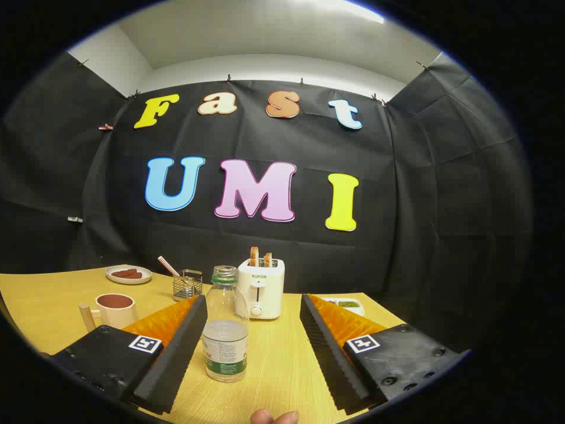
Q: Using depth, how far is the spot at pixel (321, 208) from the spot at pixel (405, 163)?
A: 584 millimeters
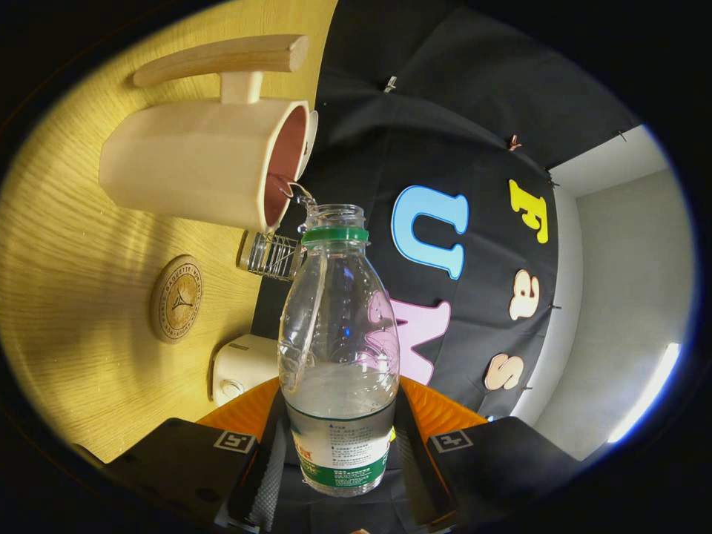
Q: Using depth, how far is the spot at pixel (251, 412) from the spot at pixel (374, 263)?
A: 644 millimeters
